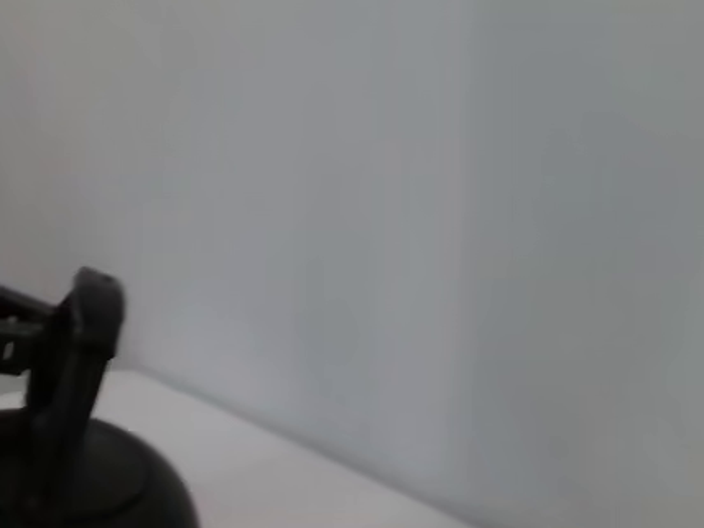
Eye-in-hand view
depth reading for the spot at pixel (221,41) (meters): 0.701
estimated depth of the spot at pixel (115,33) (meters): 0.790
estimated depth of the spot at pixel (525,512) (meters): 0.552
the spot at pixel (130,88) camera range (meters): 0.791
